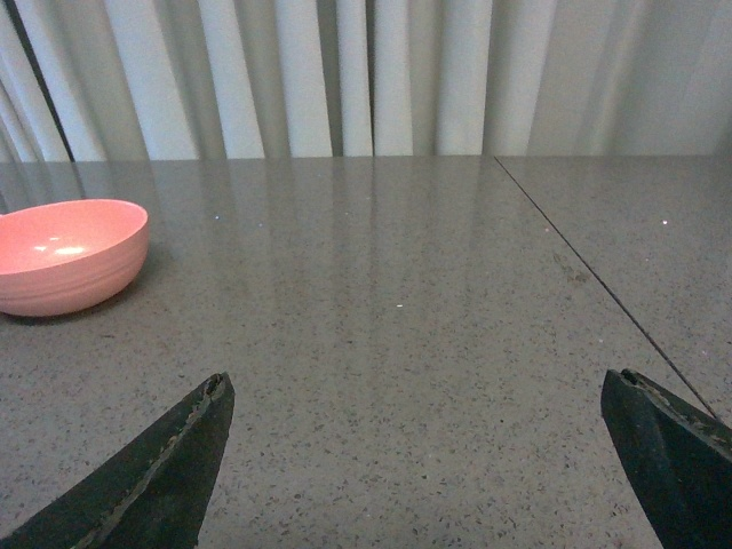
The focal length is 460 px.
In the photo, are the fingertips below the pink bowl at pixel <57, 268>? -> Yes.
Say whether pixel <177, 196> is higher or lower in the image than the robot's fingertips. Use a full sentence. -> Pixel <177, 196> is higher in the image.
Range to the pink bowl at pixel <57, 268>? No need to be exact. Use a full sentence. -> From where the picture was taken, the pink bowl at pixel <57, 268> is about 290mm away.
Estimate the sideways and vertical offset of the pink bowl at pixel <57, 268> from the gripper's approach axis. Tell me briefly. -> Move the gripper 207mm left and 69mm down.
